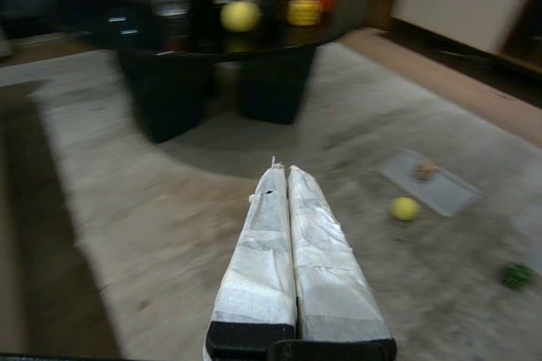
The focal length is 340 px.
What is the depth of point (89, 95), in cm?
143.9
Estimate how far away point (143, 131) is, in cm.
117.5
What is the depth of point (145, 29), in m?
0.814
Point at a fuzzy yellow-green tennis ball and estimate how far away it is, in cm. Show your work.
Position in the image: (235, 21)
Opposite edges: (220, 16), (260, 16)
Size in the image = 260 - 220 = 40 px
Real size ≈ 9.1 cm
Distance from the camera = focal length × real size / size in the image = 340 × 9.1 / 40 = 77.3 cm
